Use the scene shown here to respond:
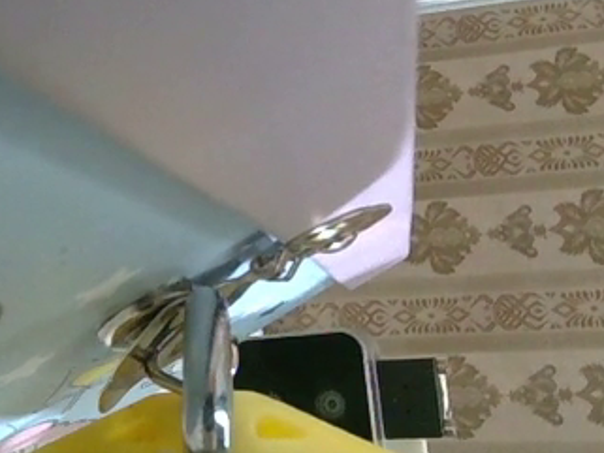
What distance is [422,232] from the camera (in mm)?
708

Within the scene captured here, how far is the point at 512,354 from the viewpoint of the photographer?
673 millimetres

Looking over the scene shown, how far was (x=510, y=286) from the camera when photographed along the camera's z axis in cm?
68.6

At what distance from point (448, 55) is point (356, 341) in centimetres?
57.7

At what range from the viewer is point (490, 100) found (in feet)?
2.392

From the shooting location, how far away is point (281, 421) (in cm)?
8.5

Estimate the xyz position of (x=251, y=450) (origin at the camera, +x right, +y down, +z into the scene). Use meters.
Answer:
(-0.005, 0.023, 0.077)

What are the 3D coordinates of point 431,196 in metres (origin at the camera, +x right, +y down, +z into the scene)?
(0.120, -0.030, 0.714)

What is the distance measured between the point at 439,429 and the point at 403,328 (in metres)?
0.468

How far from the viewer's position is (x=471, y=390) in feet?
2.196

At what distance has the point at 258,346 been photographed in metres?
0.223

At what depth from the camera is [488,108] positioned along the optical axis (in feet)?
2.386

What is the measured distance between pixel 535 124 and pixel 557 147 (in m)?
0.029

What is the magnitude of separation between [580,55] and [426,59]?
0.141 metres

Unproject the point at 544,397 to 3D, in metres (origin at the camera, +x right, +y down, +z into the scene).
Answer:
(0.200, 0.142, 0.662)

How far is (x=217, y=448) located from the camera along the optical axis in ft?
0.244
